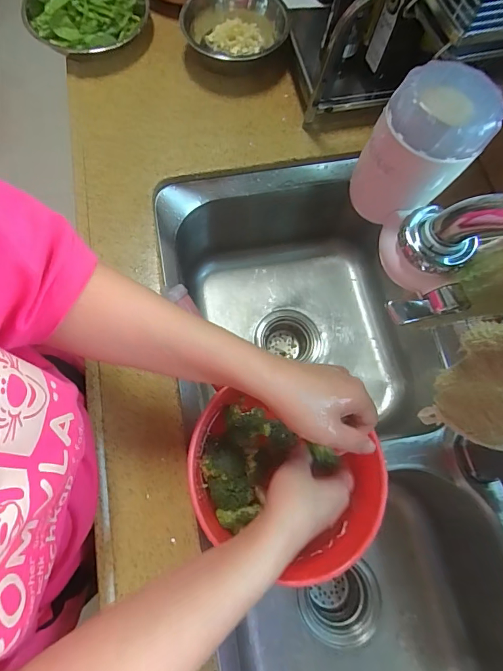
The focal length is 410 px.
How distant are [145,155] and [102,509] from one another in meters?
0.433

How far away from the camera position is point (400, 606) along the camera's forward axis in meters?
0.602

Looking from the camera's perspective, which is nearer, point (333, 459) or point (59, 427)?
point (59, 427)

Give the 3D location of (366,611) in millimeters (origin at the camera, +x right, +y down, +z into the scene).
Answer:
(141, 352, 587)

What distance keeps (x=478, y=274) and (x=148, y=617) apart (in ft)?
1.029

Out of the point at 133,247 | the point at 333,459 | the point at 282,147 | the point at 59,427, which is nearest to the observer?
the point at 59,427

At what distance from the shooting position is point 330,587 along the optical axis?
0.646m

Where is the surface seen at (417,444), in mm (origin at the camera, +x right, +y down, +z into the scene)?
(183, 119, 507)

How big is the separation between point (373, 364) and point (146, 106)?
0.524 m

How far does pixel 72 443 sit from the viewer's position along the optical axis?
289 mm

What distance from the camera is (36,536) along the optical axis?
10.67 inches

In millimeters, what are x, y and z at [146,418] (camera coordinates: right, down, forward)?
(-116, 86, 439)

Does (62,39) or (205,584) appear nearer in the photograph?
(205,584)

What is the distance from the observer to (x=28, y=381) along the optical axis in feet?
0.773

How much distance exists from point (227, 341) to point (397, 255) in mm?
131

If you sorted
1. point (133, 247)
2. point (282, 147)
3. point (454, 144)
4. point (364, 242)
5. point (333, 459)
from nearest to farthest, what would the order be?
point (454, 144) < point (333, 459) < point (133, 247) < point (282, 147) < point (364, 242)

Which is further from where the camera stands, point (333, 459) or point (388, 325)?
point (388, 325)

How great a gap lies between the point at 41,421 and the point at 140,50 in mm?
594

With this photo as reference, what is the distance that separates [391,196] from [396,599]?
1.810ft

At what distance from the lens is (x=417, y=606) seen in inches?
23.59

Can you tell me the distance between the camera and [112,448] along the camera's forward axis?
428 millimetres

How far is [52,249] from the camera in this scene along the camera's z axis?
262 mm

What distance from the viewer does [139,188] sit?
516 mm
